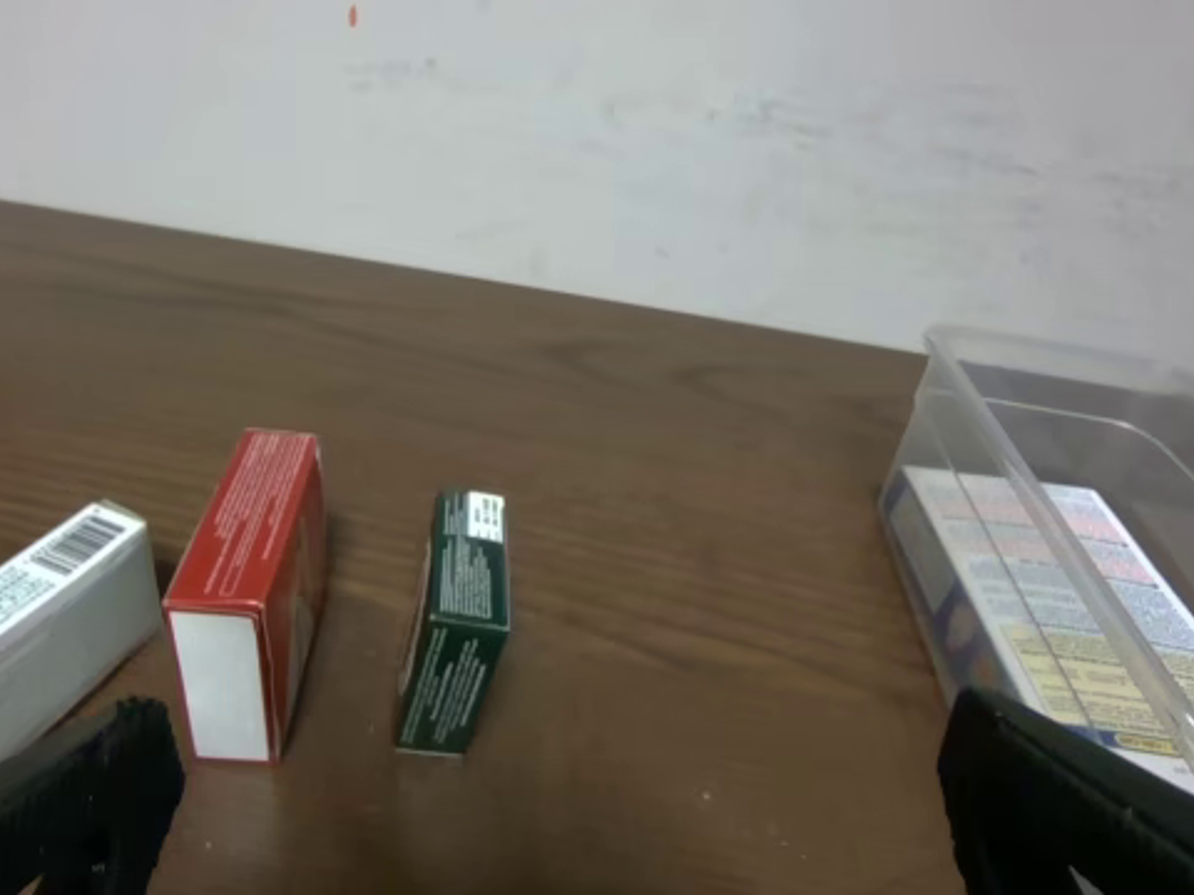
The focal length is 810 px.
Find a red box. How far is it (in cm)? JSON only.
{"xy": [245, 600], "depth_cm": 22.2}
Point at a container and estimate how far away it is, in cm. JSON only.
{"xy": [1108, 518], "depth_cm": 38.4}
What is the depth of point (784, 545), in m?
0.390
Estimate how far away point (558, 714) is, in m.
0.293
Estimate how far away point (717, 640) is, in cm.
33.4
